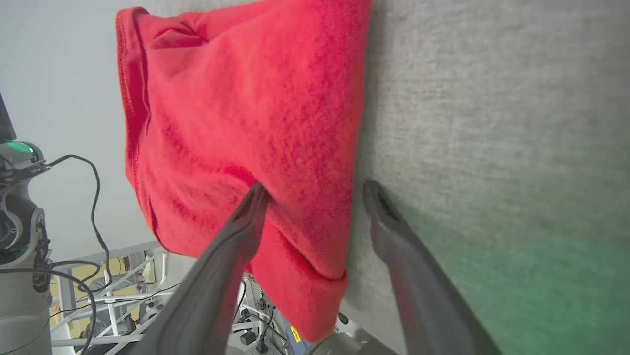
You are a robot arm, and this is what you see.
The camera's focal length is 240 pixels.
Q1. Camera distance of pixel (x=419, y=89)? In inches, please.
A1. 2.8 in.

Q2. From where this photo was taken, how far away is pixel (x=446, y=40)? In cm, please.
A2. 6.3 cm.

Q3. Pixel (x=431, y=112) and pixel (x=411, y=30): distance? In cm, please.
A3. 2.5 cm.

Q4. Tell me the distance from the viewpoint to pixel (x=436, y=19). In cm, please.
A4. 6.4 cm.

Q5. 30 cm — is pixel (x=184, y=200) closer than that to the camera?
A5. Yes.

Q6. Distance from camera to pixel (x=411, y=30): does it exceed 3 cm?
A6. Yes.

